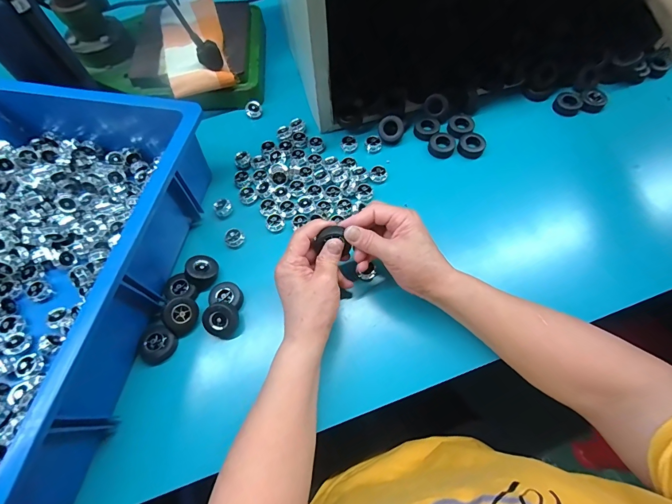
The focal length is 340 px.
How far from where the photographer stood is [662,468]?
23.4 centimetres

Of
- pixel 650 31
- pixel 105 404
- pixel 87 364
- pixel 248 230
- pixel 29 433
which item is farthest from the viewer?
pixel 650 31

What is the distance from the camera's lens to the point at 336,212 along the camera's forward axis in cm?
44.9

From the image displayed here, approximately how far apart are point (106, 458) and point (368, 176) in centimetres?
44.1

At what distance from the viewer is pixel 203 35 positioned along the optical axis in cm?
53.7

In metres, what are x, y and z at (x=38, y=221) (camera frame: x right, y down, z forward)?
(-0.374, -0.038, 0.425)

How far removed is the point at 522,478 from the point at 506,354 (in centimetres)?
11.4

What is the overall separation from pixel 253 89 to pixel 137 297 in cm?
37.3

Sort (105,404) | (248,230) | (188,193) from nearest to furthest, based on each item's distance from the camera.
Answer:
(105,404) < (188,193) < (248,230)

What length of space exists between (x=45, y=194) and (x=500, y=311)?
565 mm

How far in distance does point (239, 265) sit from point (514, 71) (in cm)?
51.9

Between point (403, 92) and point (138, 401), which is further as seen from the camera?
point (403, 92)

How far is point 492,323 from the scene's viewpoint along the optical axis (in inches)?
13.05

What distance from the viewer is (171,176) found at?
0.369 m

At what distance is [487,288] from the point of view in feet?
1.112

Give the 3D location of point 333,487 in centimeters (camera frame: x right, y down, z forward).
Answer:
(-0.3, 29.2, 41.9)

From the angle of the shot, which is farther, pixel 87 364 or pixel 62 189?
pixel 62 189

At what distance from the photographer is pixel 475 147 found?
491mm

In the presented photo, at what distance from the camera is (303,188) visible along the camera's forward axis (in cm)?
47.2

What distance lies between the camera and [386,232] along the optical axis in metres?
0.374

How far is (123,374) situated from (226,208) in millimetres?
229

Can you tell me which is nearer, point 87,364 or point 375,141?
point 87,364

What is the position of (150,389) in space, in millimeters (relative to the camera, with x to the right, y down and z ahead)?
(-203, 150, 371)
